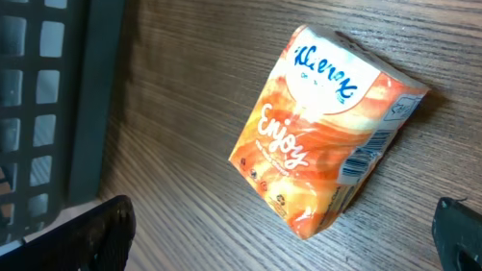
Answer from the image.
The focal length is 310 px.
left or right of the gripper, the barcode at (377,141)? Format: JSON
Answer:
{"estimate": "right"}
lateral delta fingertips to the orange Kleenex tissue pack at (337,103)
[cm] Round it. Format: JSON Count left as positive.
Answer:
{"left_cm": -2}
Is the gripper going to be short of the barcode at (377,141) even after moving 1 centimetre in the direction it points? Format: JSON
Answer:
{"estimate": true}
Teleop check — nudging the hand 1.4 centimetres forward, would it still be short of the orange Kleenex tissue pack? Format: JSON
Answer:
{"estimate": true}
